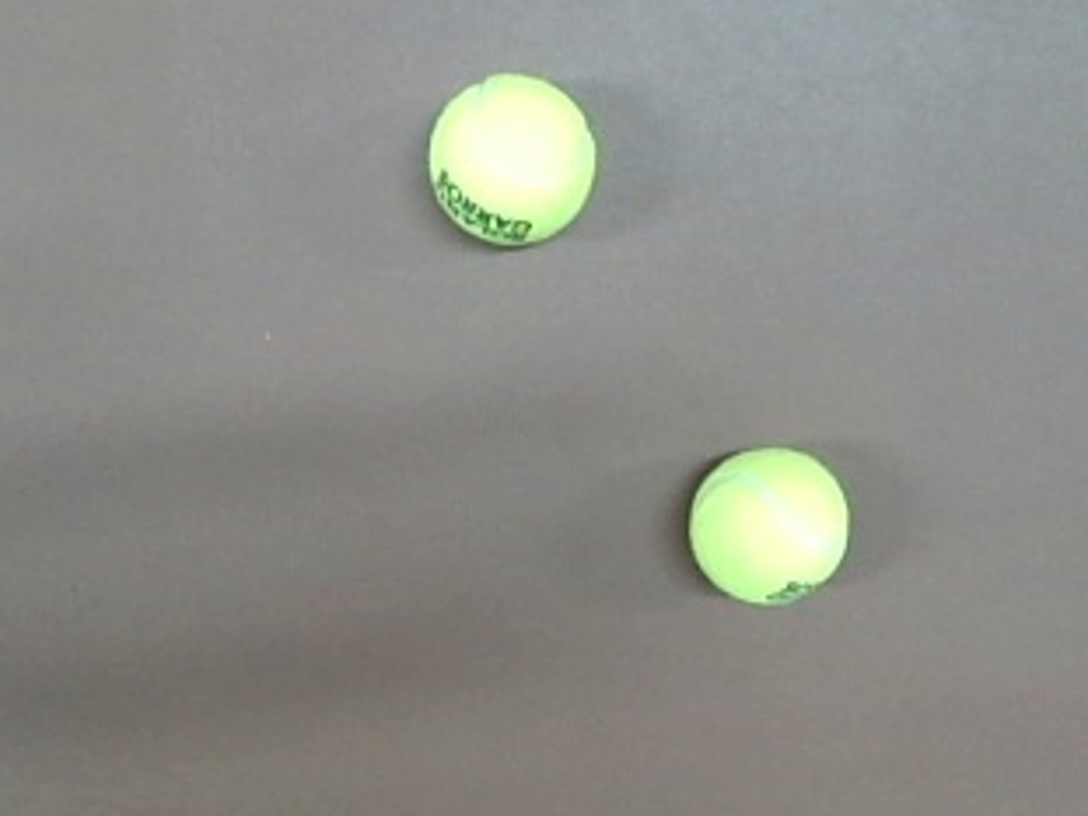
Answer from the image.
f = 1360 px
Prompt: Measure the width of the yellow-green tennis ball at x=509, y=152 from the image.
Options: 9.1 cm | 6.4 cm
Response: 6.4 cm

